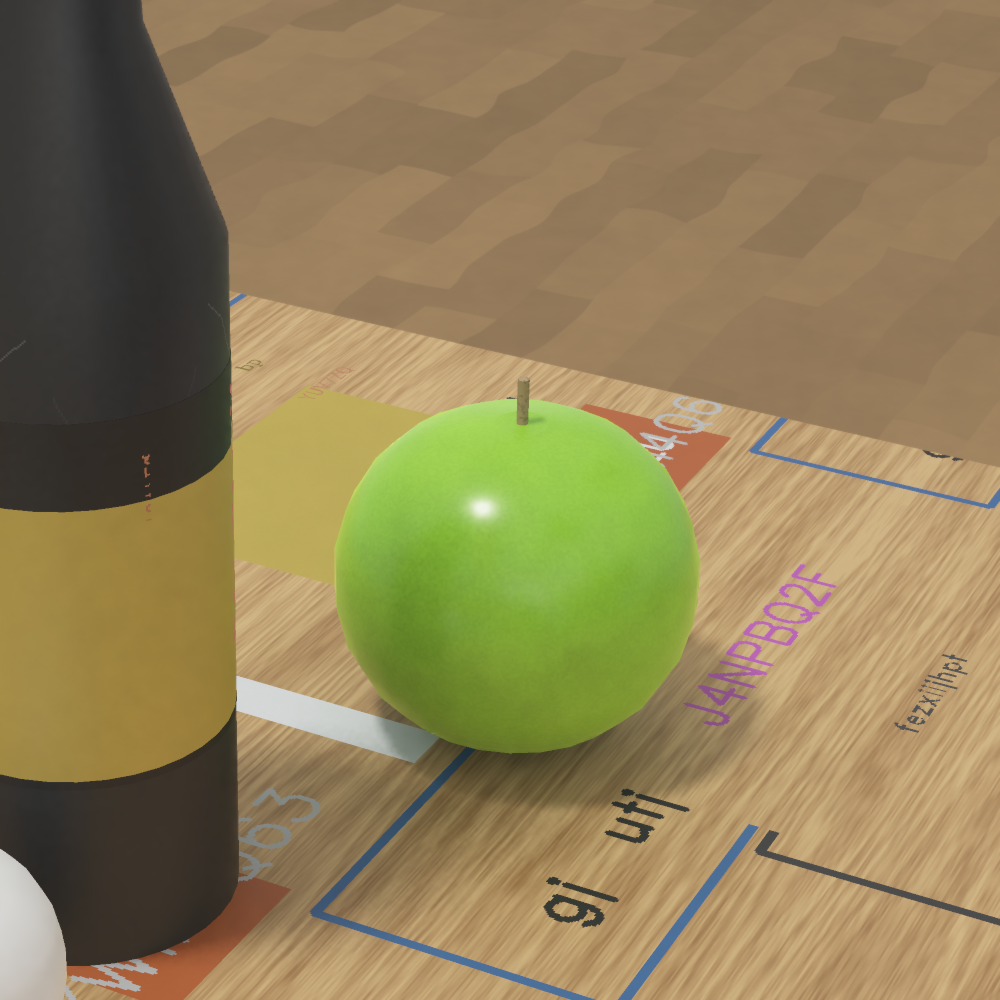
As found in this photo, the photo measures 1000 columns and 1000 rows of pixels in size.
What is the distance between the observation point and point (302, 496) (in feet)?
2.333

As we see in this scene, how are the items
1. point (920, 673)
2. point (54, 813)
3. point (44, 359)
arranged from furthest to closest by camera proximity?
point (920, 673) → point (54, 813) → point (44, 359)

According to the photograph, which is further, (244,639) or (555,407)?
(244,639)

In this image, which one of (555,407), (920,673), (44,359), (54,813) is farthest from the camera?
(920,673)

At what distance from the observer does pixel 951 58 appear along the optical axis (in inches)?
116.98

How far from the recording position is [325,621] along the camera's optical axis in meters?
0.655

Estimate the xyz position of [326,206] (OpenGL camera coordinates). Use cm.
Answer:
(-15.7, 26.6, -254.0)

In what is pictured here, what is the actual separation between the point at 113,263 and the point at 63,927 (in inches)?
5.32

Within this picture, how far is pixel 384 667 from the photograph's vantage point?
1.910 feet

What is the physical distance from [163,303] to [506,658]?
0.405ft

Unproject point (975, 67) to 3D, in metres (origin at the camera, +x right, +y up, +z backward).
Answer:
(0.501, 0.455, -2.947)

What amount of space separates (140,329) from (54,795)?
0.094 m

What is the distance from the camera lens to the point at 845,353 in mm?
2284

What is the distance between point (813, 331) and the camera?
2.322m

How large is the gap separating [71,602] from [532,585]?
0.346 ft

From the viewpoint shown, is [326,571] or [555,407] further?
[326,571]

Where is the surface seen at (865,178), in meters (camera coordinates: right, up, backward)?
(0.345, 0.304, -2.644)

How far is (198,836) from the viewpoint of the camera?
0.536 metres

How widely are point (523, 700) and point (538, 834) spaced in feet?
0.096

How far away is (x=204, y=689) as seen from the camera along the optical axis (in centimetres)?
52.3

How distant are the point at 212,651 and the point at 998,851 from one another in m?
0.172

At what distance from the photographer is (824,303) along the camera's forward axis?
2375mm

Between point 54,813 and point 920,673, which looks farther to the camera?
point 920,673
